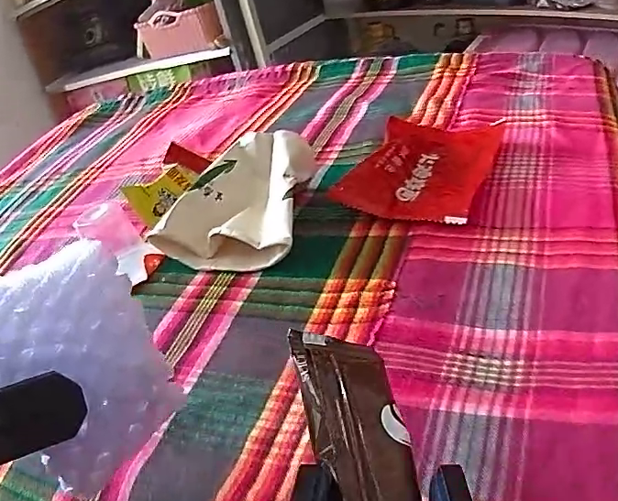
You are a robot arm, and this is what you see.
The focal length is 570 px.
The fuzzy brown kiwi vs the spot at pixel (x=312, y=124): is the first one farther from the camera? Can't see any fuzzy brown kiwi
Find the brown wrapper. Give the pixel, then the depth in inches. (x=360, y=461), 5 inches
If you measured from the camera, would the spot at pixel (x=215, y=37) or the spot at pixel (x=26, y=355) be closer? spot at pixel (x=26, y=355)
